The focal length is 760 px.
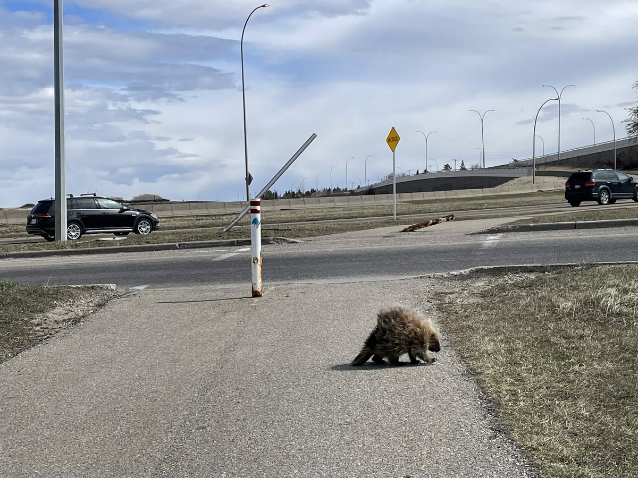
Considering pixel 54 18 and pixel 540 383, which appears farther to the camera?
pixel 54 18

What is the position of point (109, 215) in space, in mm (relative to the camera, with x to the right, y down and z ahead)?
(-7744, -874, 28078)

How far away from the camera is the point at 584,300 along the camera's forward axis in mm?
8188

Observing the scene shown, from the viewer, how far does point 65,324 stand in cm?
888

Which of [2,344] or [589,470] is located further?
[2,344]

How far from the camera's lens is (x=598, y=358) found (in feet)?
19.8

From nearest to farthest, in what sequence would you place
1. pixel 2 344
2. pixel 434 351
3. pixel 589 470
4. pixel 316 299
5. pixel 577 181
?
pixel 589 470 → pixel 434 351 → pixel 2 344 → pixel 316 299 → pixel 577 181

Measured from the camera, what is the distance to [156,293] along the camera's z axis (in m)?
11.1

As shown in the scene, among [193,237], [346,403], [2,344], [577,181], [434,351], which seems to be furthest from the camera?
[577,181]

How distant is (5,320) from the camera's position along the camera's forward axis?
855cm

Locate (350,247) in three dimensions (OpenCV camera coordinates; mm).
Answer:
(673, 190, 16453)

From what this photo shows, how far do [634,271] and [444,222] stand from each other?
1366 centimetres

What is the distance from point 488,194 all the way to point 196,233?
51.4m

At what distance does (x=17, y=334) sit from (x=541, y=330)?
17.8 feet

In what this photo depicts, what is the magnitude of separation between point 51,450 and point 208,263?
1034 cm

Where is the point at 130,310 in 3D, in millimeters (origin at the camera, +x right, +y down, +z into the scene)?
(-2378, 902, 9594)

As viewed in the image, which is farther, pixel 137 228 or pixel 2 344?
pixel 137 228

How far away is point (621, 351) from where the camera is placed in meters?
6.19

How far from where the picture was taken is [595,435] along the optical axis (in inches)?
169

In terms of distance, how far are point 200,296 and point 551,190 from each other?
66488mm

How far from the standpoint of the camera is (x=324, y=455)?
4211 millimetres

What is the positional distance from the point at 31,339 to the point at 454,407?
4978 millimetres

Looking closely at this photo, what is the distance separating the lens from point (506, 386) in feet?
17.6
